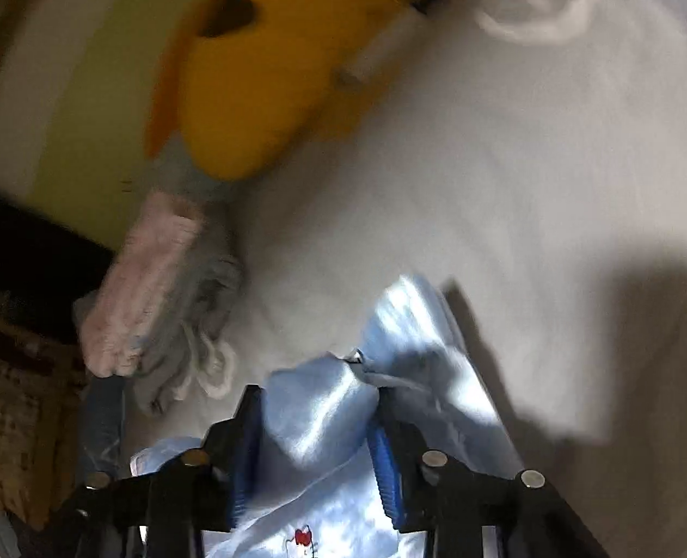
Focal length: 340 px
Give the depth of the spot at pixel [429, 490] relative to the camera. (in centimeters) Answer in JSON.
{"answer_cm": 6.4}
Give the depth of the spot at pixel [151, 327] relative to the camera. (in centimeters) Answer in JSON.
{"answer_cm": 37.2}
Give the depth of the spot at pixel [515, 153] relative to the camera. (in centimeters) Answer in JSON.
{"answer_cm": 15.5}
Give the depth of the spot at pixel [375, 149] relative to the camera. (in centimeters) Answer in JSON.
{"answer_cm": 26.6}
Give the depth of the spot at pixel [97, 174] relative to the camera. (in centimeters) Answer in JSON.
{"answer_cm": 78.0}
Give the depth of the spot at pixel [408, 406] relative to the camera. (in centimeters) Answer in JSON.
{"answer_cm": 12.4}
